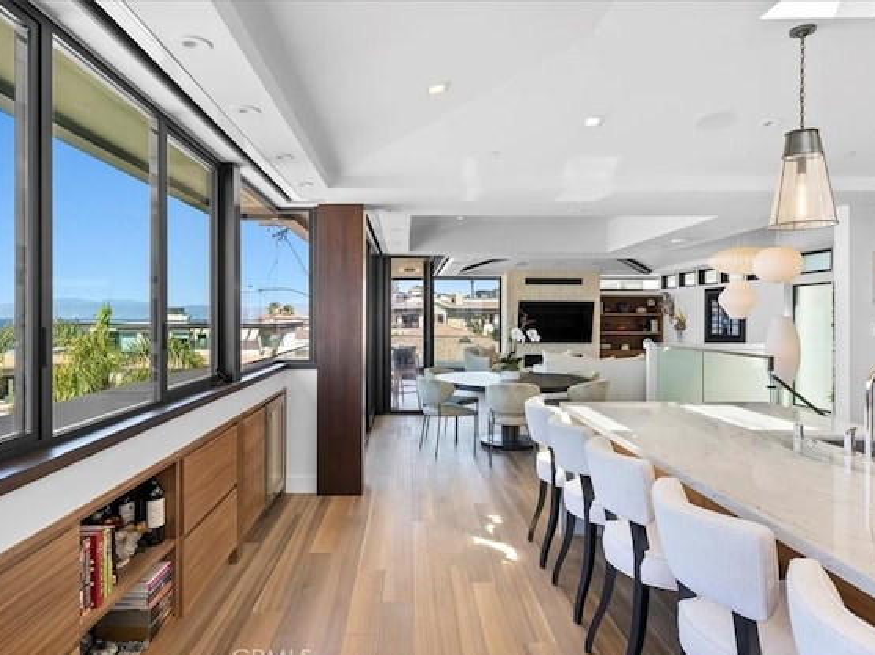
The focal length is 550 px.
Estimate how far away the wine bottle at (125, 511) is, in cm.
238.9
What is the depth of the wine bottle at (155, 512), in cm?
244.1
